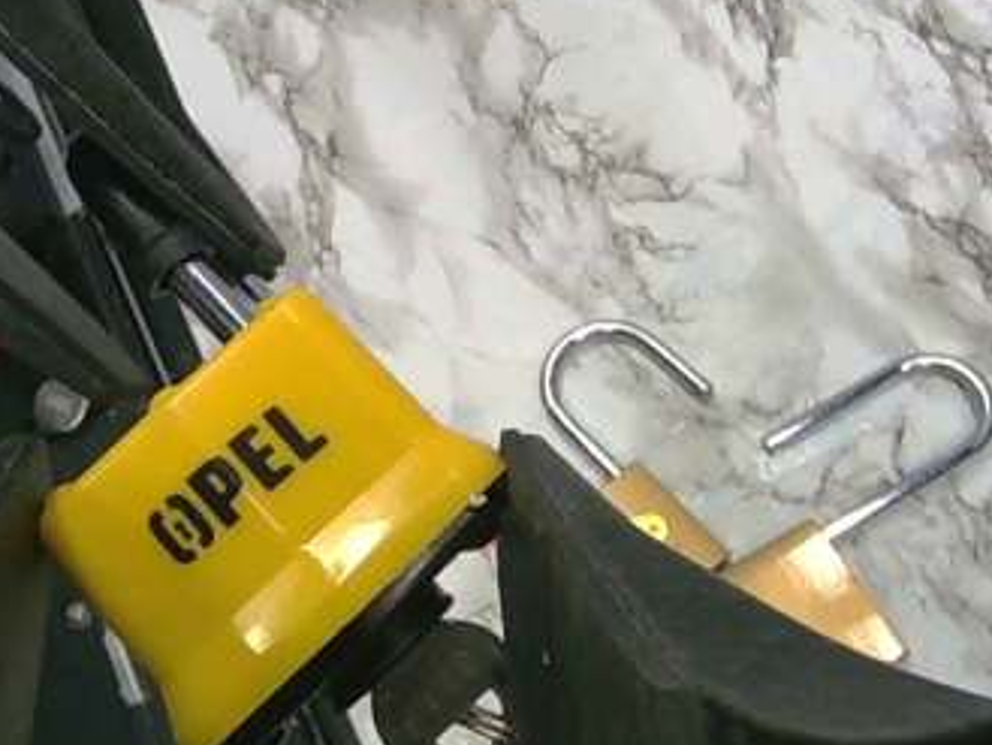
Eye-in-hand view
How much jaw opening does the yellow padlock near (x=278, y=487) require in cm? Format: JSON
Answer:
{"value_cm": 4.2}
